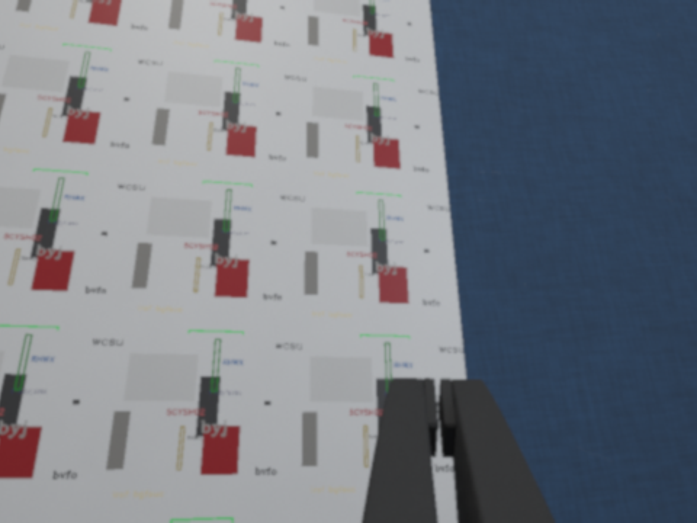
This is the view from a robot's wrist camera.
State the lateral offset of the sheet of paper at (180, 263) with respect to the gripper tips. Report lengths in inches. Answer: Left by 3.7 in.
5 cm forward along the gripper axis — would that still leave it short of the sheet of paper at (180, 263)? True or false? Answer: True.
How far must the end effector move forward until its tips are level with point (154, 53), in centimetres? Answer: About 18.8 cm.
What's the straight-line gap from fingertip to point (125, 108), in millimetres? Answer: About 206 mm.
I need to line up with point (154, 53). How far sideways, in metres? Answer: Left by 0.121 m.
